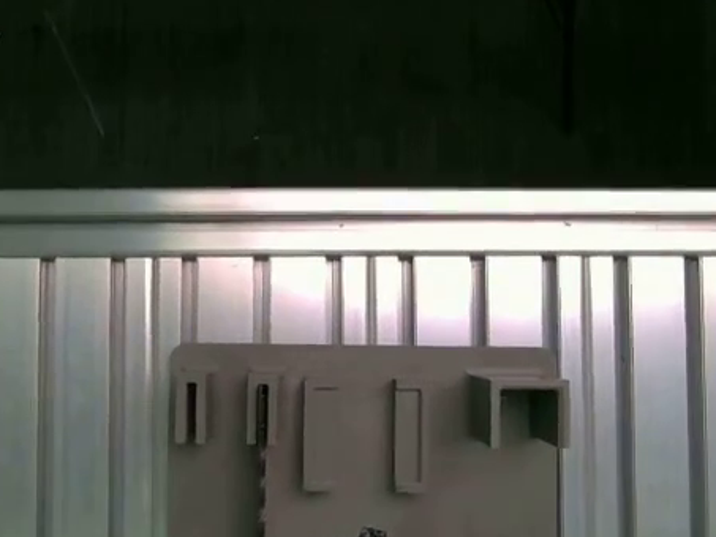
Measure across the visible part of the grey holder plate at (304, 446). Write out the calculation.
Physical size: about 20.8 cm
Edges: (169, 485), (556, 490)
Size in the image = sqrt((556 - 169)^2 + (490 - 485)^2) = 387 px
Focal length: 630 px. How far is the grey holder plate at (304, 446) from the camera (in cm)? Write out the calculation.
Distance from the camera = focal length * physical size / size in the image = 630 * 20.8 / 387 = 33.9 cm
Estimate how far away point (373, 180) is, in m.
1.168
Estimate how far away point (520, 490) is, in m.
0.335
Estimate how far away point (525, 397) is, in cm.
33.7
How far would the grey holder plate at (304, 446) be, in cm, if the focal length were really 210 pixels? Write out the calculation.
Distance from the camera = focal length * physical size / size in the image = 210 * 20.8 / 387 = 11.3 cm
